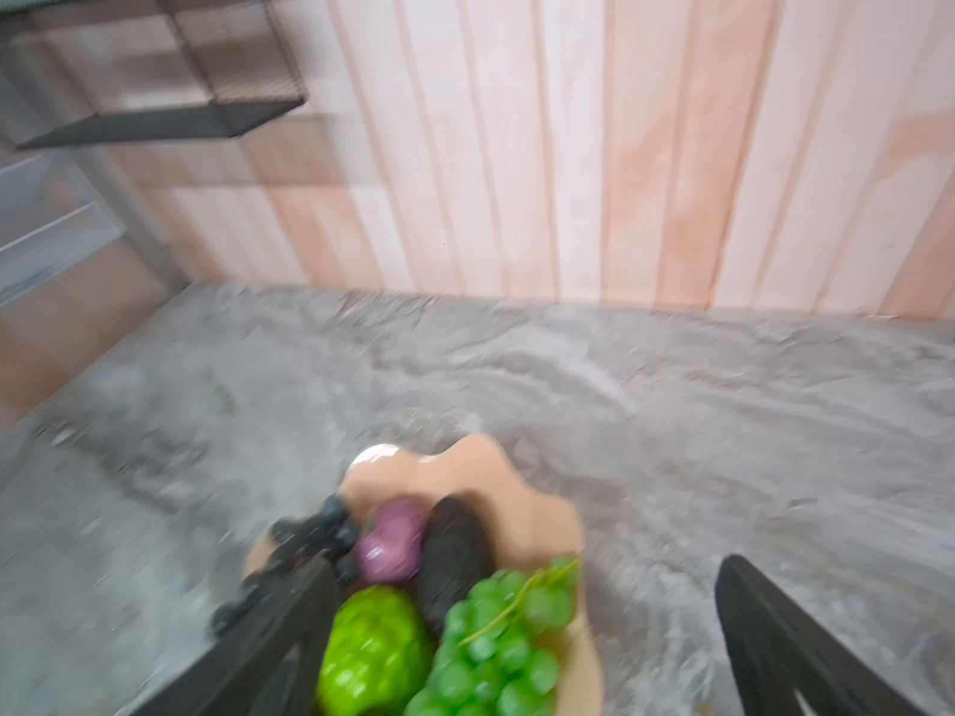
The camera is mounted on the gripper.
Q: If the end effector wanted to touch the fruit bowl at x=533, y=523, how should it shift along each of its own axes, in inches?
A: Right 0.4 inches, then down 6.4 inches, then forward 6.2 inches
